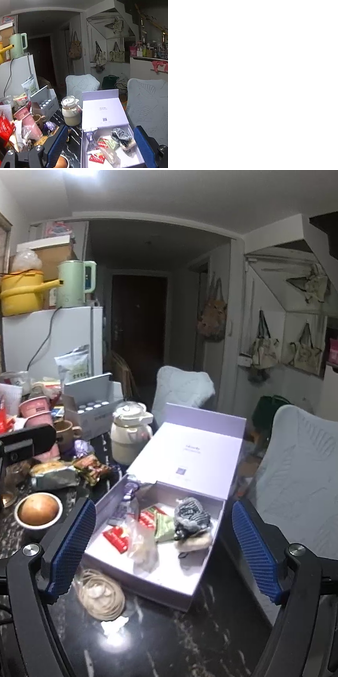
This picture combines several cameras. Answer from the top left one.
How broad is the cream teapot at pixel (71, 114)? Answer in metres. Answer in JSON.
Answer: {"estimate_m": 0.108}
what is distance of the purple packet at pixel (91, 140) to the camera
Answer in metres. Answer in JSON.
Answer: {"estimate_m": 0.414}
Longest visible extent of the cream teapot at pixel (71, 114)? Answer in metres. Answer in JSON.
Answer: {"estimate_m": 0.170}
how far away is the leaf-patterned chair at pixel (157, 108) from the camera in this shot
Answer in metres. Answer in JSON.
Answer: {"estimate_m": 0.588}
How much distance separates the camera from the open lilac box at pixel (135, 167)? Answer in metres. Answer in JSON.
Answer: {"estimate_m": 0.295}
